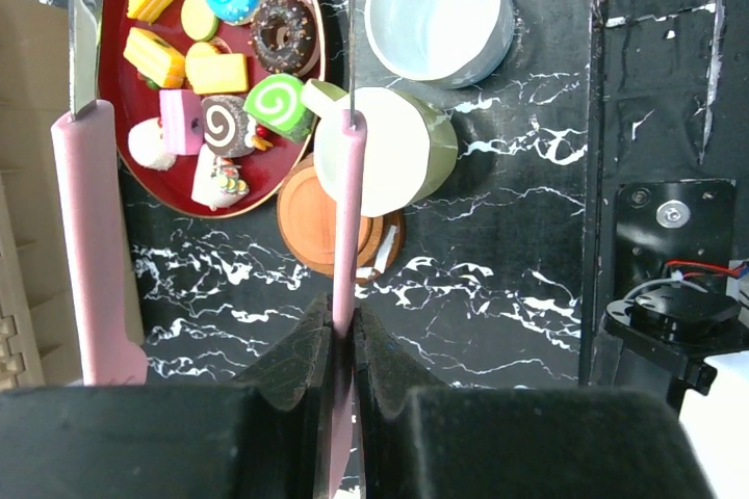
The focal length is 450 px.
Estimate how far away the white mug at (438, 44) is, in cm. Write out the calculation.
Actual size ~ 9.6 cm
Endpoints: (370, 44), (510, 44)
Size in the image = 510 - 370 = 140 px
Distance from the camera = focal length * actual size / size in the image = 450 * 9.6 / 140 = 30.9 cm
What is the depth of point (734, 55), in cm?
28.5
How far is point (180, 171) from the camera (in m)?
0.512
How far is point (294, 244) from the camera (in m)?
0.418
